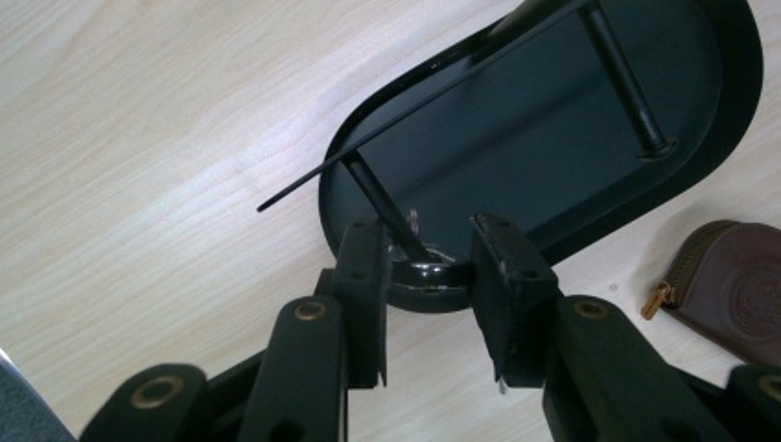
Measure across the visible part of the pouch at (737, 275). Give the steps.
Physical size ≈ 8.4 cm
Endpoints: (710, 338), (760, 223)
Apparent size = √((760 − 710)² + (338 − 223)²) = 125 px
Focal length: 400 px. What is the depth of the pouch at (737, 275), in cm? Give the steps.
Distance = focal length × physical size ÷ apparent size = 400 × 8.4 ÷ 125 = 26.9 cm
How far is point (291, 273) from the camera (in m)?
0.287
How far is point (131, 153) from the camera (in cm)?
27.1
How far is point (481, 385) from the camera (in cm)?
30.5
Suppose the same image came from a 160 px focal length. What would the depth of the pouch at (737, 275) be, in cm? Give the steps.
Distance = focal length × physical size ÷ apparent size = 160 × 8.4 ÷ 125 = 10.8 cm
